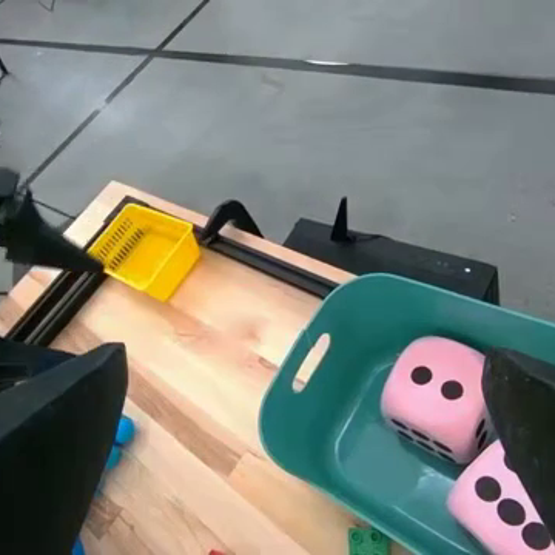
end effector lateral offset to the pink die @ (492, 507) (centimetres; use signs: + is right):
+15.0
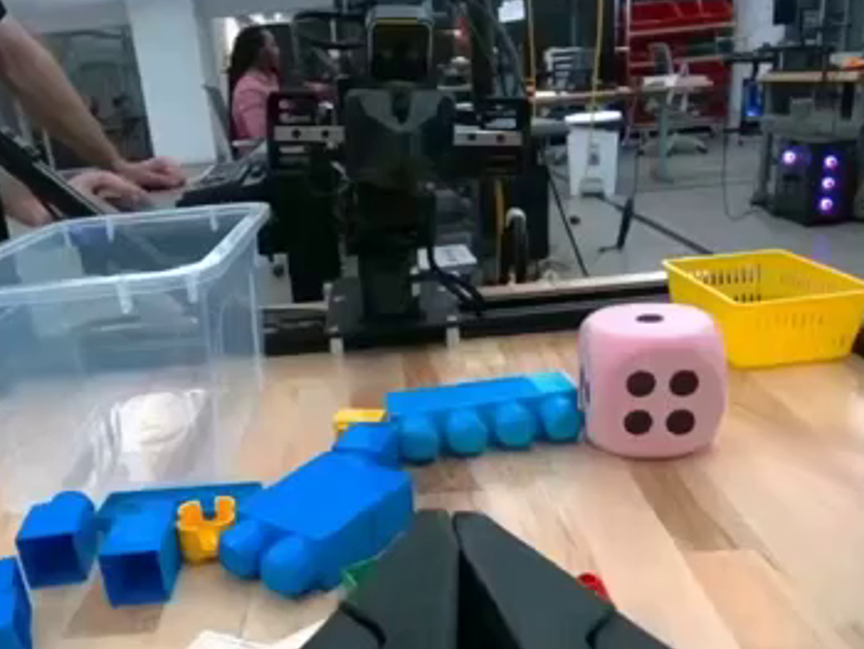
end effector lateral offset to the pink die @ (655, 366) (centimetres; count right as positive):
+15.3
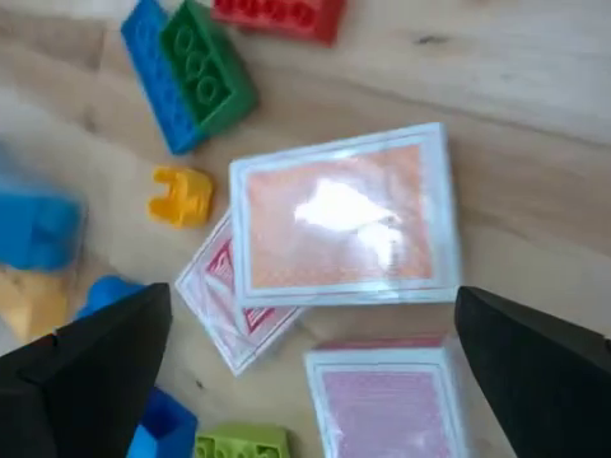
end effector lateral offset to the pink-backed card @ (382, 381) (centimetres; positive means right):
+3.4
